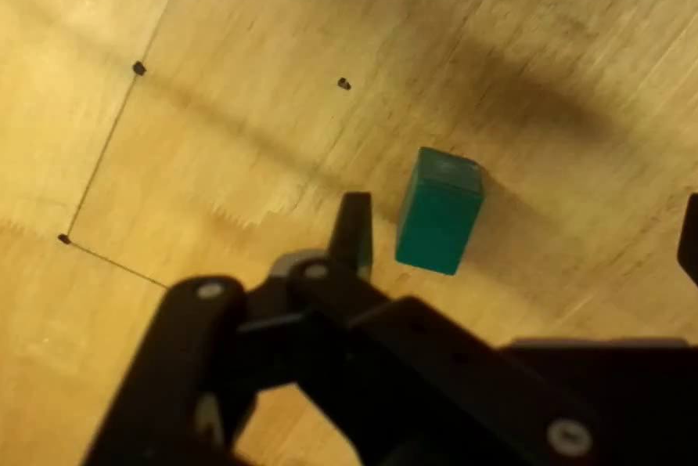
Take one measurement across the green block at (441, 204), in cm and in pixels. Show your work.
Real size ≈ 5.0 cm
Endpoints: (422, 267), (457, 155)
Size in pixels = √((457 − 422)² + (267 − 155)²) = 117 px
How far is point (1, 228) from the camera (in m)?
0.28
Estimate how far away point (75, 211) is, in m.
0.27
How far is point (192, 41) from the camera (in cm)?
23.6
